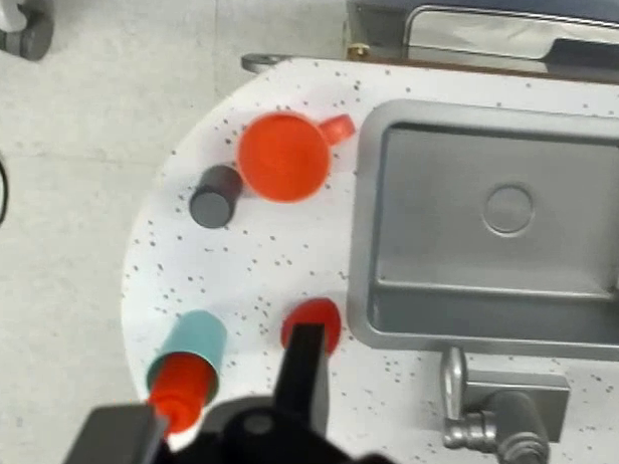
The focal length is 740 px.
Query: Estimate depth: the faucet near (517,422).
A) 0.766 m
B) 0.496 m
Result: B) 0.496 m
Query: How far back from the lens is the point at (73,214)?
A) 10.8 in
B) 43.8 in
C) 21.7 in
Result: B) 43.8 in
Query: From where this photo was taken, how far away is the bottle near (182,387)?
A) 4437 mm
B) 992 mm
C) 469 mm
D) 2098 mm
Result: C) 469 mm
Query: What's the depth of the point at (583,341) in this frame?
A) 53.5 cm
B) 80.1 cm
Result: A) 53.5 cm
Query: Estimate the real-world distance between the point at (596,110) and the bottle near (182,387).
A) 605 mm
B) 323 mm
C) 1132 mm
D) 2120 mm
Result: B) 323 mm
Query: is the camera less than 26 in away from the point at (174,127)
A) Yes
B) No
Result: B) No
